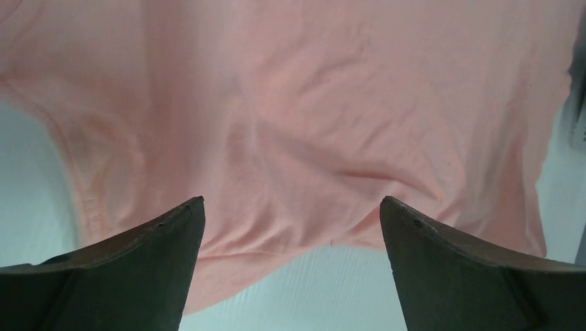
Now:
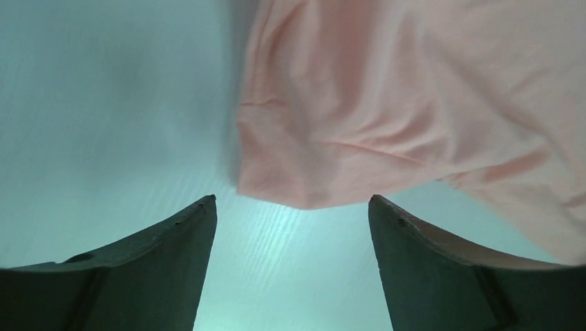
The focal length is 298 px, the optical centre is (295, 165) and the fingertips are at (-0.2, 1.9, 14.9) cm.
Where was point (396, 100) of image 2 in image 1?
[235, 208]
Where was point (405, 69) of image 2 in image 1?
[239, 179]
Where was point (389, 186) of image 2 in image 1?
[250, 279]
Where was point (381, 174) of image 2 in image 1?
[240, 272]
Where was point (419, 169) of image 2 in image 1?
[273, 259]
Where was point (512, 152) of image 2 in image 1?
[361, 214]
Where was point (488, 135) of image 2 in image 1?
[334, 208]
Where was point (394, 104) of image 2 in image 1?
[234, 212]
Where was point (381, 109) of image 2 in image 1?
[223, 219]
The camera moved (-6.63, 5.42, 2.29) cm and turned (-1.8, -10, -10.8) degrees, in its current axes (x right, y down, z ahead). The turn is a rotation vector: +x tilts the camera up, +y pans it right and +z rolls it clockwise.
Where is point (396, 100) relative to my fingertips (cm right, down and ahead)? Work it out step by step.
Same point in image 1: (235, 208)
Lens distortion: small
With the camera's turn undone = (235, 208) rotated by (1.8, 10, 10.8) degrees = (282, 191)
Shift in x = 282 - 396 = -114 px
Pixels from centre = 282 - 295 = -13 px
Depth = (focal length × move right - pixels from centre × move ahead) / shift = (298 × (-6.63) - (-13) × 2.29) / (-114) = (-1975.74 - (-29.77)) / (-114) = -1945.97 / (-114) = 17.1 cm
Right of the camera = (x - centre x) × depth / focal length = (396 - 295) × 17.1 / 298 = 5.8 cm
Down from the camera = (y - centre y) × depth / focal length = (100 - 165) × 17.1 / 298 = -3.7 cm
From the fingertips = (right, down, depth) - fingertips = (5.8, -3.7, 17.1) - (-0.2, 1.9, 14.9) = (6.0, -5.6, 2.2) cm
If I closed now, would that point be between the fingertips? no
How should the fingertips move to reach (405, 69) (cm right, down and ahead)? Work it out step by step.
Same point in image 1: (239, 179)
Lens distortion: small
With the camera's turn undone = (239, 179) rotated by (1.8, 10, 10.8) degrees = (291, 164)
Shift in x = 291 - 405 = -114 px
Pixels from centre = 291 - 295 = -4 px
Depth = (focal length × move right - pixels from centre × move ahead) / shift = (298 × (-6.63) - (-4) × 2.29) / (-114) = (-1975.74 - (-9.16)) / (-114) = -1966.58 / (-114) = 17.3 cm
Right of the camera = (x - centre x) × depth / focal length = (405 - 295) × 17.3 / 298 = 6.4 cm
Down from the camera = (y - centre y) × depth / focal length = (69 - 165) × 17.3 / 298 = -5.6 cm
From the fingertips = (right, down, depth) - fingertips = (6.4, -5.6, 17.3) - (-0.2, 1.9, 14.9) = (6.6, -7.5, 2.4) cm
If I closed now, would that point be between the fingertips? no
